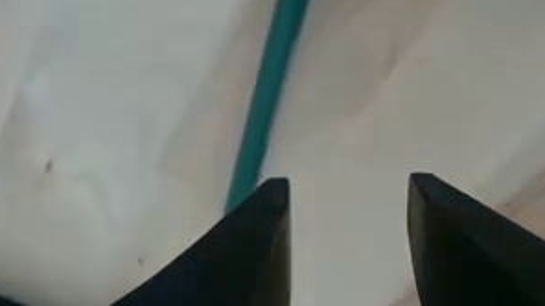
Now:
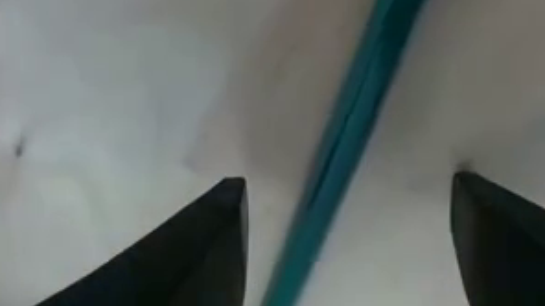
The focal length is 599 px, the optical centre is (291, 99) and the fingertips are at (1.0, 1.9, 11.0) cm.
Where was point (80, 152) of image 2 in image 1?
[88, 164]
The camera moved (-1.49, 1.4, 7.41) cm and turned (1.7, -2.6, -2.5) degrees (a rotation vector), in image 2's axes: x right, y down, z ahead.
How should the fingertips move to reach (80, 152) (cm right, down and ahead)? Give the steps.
Match in image 1: (88, 164)
Lens distortion: small
With the camera's turn undone = (88, 164) rotated by (-1.7, 2.6, 2.5) degrees = (114, 173)
Disparity in x = 114 - 80 = 34 px
Pixels from centre = 114 - 291 = -177 px
Depth = (focal length * move right - pixels from centre * move ahead) / disparity = (599 * (-1.49) - (-177) * 7.41) / 34 = (-892.51 - (-1311.57)) / 34 = 419.06 / 34 = 12.3 cm
Right of the camera = (x - centre x) * depth / focal length = (80 - 291) * 12.3 / 599 = -4.3 cm
Down from the camera = (y - centre y) * depth / focal length = (152 - 99) * 12.3 / 599 = 1.1 cm
Offset = (right, down, depth) - fingertips = (-4.3, 1.1, 12.3) - (1.0, 1.9, 11.0) = (-5.3, -0.8, 1.3) cm
Is that point where the fingertips would close? no
